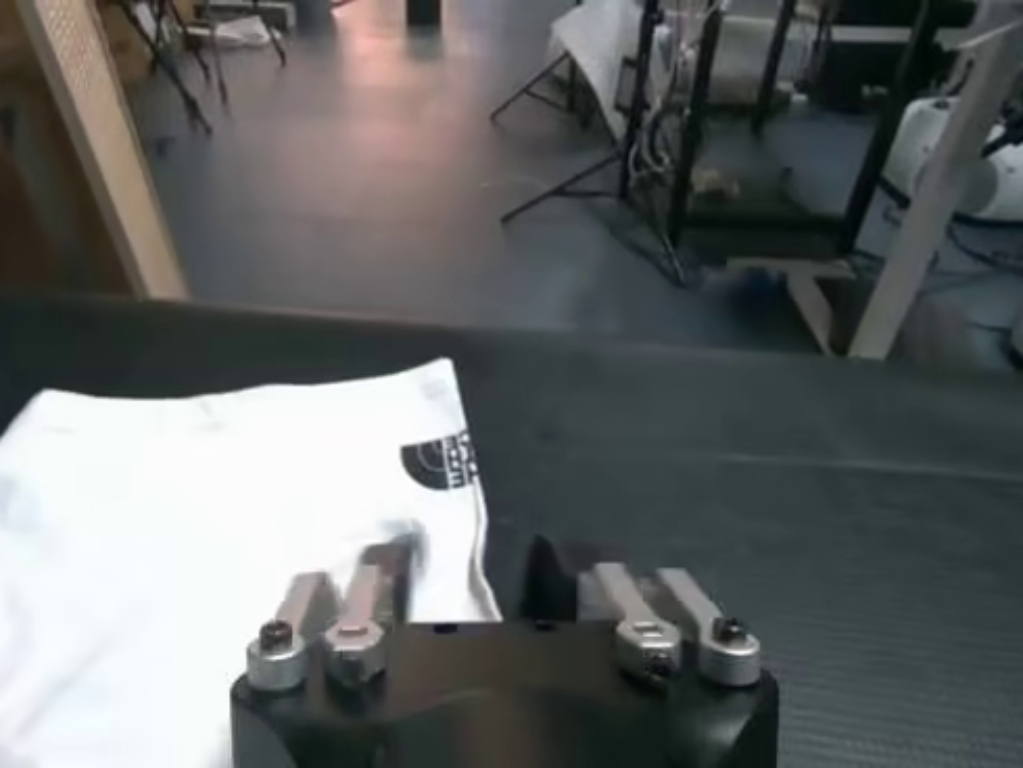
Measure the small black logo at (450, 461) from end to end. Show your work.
True span ≈ 2.6 cm
Edge pixels: (408, 472), (475, 456)
Span in the image = √((475 − 408)² + (472 − 456)²) = 69 px
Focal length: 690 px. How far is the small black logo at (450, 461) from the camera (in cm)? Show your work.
Depth = focal length × true span ÷ span in the image = 690 × 2.6 ÷ 69 = 26.0 cm
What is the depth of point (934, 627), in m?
0.202
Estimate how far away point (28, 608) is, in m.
0.212
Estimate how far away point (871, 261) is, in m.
1.887
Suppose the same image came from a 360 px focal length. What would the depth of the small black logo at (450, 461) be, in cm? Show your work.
Depth = focal length × true span ÷ span in the image = 360 × 2.6 ÷ 69 = 13.6 cm
